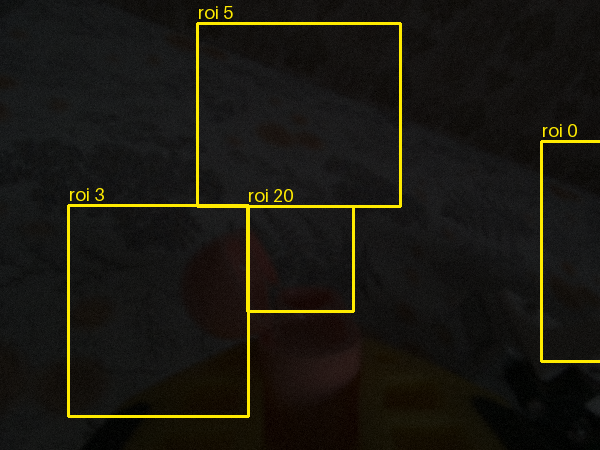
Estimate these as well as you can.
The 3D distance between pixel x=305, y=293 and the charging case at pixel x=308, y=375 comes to 1.2 inches.
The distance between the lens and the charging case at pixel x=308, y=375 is 2.6 inches.
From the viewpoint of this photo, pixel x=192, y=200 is 11.3 inches away.
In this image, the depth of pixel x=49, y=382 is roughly 7.0 inches.
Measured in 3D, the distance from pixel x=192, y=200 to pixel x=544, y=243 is 17.2 inches.
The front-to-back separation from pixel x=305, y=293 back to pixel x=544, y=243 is 14.6 inches.
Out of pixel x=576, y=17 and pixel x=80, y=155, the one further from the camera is pixel x=576, y=17.
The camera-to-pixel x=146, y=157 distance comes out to 11.8 inches.
